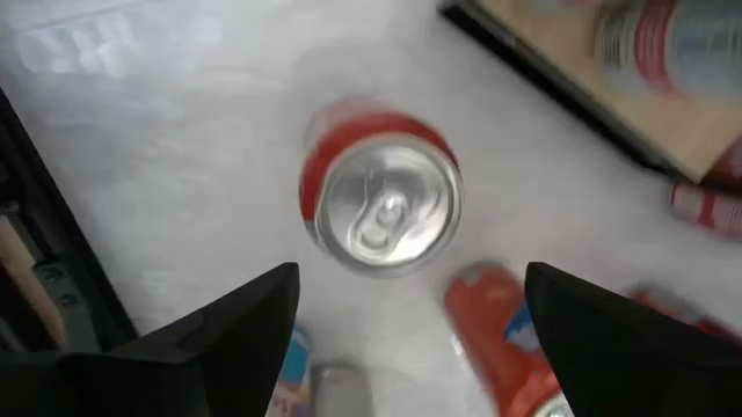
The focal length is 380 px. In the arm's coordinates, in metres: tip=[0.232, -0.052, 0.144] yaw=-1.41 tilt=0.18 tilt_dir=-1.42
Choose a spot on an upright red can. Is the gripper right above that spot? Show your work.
Upright red can: at (383, 198)
Spot straight below the gripper: (388, 239)
Offset right in the picture ≈ -0.002 m
Offset up in the picture ≈ 0.015 m
Picture right, in the arm's axes = (cos(yaw), sin(yaw)) = (cos(-1.41), sin(-1.41)) = (0.160, -0.987)
Picture up, in the arm's axes = (-sin(yaw), cos(yaw)) = (0.987, 0.160)
Move = offset right · picture right + offset up · picture up = -0.002 · (0.160, -0.987) + 0.015 · (0.987, 0.160) = (0.014, 0.004) m
Goal = tip + move = (0.232, -0.052) + (0.014, 0.004) = (0.246, -0.048) m
Length of the move = √(0.014² + 0.004²) = 0.015 m
Lined up (within 0.02 m)? 0.015 < 0.02, so yes
